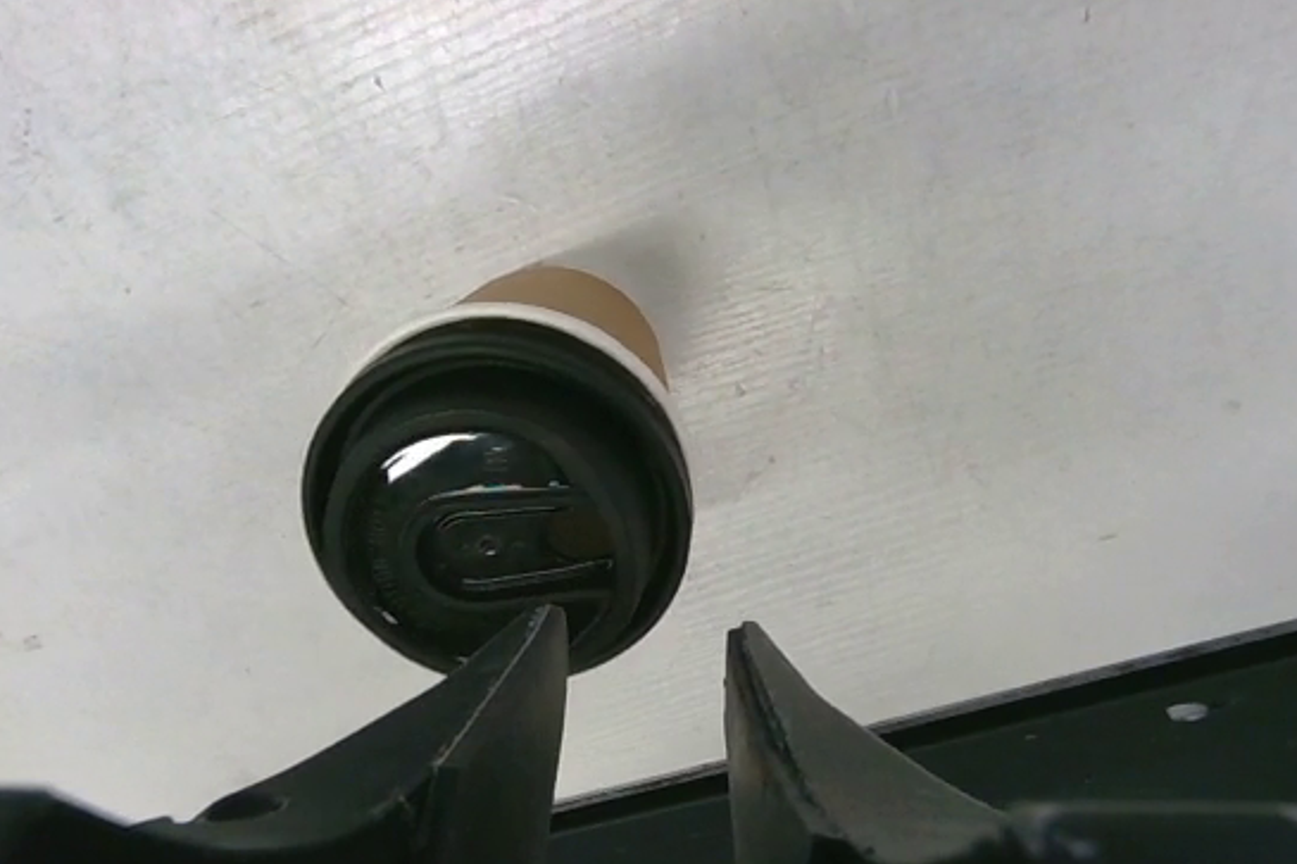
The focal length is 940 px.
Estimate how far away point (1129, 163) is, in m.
0.267
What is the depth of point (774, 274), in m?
0.286
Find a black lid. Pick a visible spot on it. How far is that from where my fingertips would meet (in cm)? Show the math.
Where the fingertips would meet: at (641, 635), depth ≈ 14.9 cm
Black lid: at (496, 474), depth ≈ 19.6 cm
Ahead = object depth - fingertip depth = 19.6 - 14.9 = 4.7 cm
Right of the fingertips ≈ -3.2 cm
Down from the fingertips ≈ -2.8 cm
Distance = √(ahead² + right² + down²) = √(4.7² + (-3.2)² + (-2.8)²) = 6.3 cm
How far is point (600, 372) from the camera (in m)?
0.200
